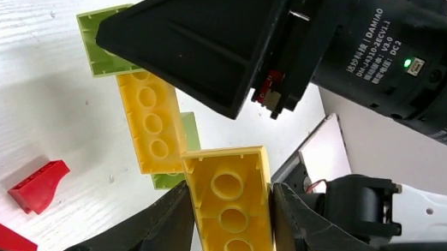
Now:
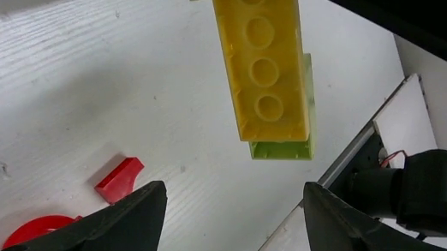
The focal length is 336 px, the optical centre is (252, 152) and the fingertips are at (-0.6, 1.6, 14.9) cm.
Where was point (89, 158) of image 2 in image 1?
[5, 158]
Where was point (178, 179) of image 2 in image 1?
[106, 190]
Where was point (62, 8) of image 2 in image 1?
out of view
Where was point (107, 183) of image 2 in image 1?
[24, 186]
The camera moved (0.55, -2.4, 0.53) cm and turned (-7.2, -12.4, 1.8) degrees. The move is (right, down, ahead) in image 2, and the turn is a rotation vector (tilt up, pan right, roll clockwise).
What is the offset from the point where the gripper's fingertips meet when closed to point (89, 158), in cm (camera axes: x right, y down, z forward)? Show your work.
Match in image 1: (5, 158)
Lens distortion: small
Corrected for the turn = (5, 158) rotated by (7.2, 12.4, -1.8) degrees = (102, 123)
Disparity in y = 123 − 158 = -35 px
Pixels from centre = 123 − 152 = -29 px
Depth = (focal length × move down − pixels from centre × move ahead) / disparity = (336 × (-2.4) − (-29) × 0.53) / (-35) = (-806.4 − (-15.37)) / (-35) = -791.03 / (-35) = 22.6 cm
Right of the camera = (x − centre x) × depth / focal length = (89 − 252) × 22.6 / 336 = -11.0 cm
Down from the camera = (y − centre y) × depth / focal length = (158 − 152) × 22.6 / 336 = 0.4 cm
Offset = (right, down, depth) − fingertips = (-11.0, 0.4, 22.6) − (-0.6, 1.6, 14.9) = (-10.4, -1.2, 7.7) cm
If I closed now, would that point be between the fingertips? no
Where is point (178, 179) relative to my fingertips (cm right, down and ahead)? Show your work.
Match in image 1: (106, 190)
Lens distortion: small
Corrected for the turn = (106, 190) rotated by (7.2, 12.4, -1.8) degrees = (187, 150)
Disparity in y = 150 − 179 = -29 px
Pixels from centre = 150 − 152 = -2 px
Depth = (focal length × move down − pixels from centre × move ahead) / disparity = (336 × (-2.4) − (-2) × 0.53) / (-29) = (-806.4 − (-1.06)) / (-29) = -805.34 / (-29) = 27.8 cm
Right of the camera = (x − centre x) × depth / focal length = (178 − 252) × 27.8 / 336 = -6.1 cm
Down from the camera = (y − centre y) × depth / focal length = (179 − 152) × 27.8 / 336 = 2.2 cm
Offset = (right, down, depth) − fingertips = (-6.1, 2.2, 27.8) − (-0.6, 1.6, 14.9) = (-5.5, 0.6, 12.9) cm
If I closed now, would that point be between the fingertips? no
